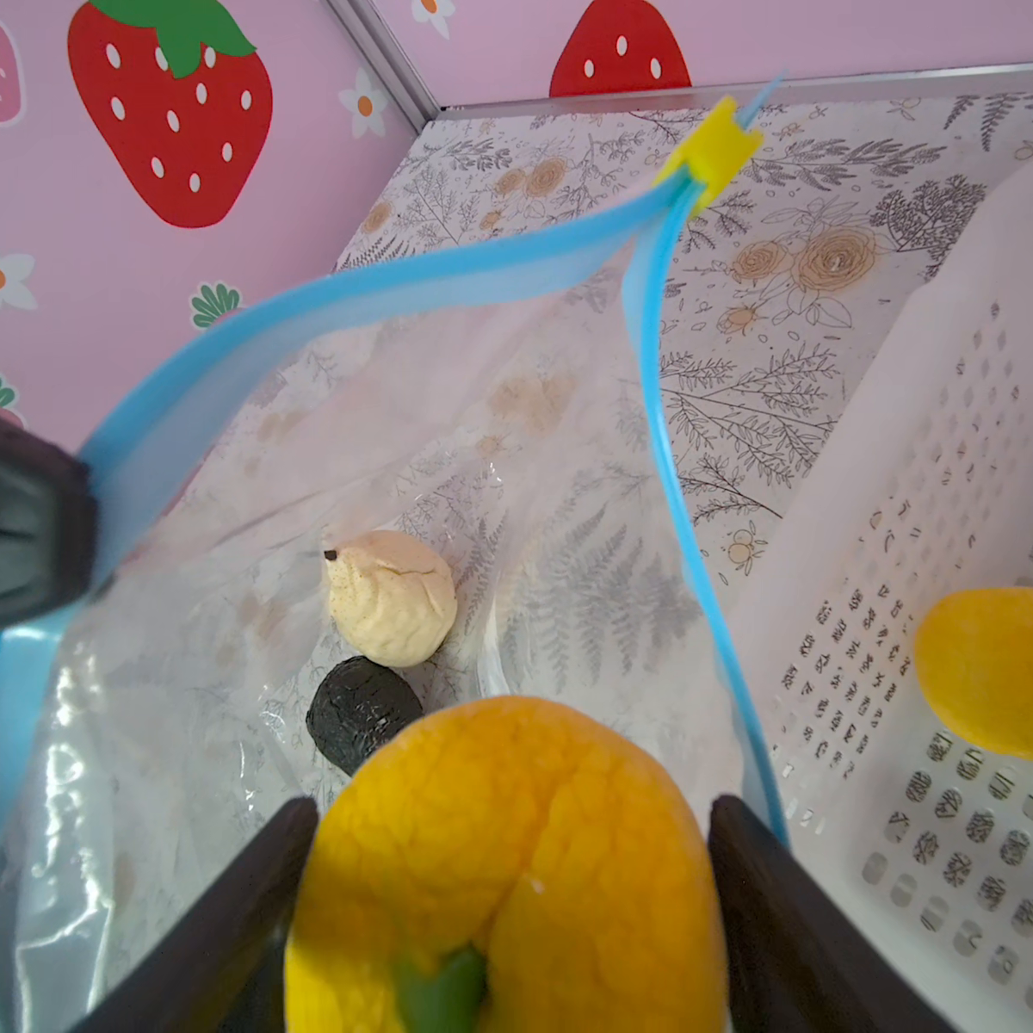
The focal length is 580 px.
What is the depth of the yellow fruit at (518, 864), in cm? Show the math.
True span ≈ 5.4 cm
Opposite edges: (306, 864), (710, 864)
Span in the image = 710 − 306 = 404 px
Distance = focal length × true span ÷ span in the image = 580 × 5.4 ÷ 404 = 7.8 cm
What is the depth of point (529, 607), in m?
0.334
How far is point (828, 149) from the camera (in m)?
0.350
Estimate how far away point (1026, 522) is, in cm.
22.5
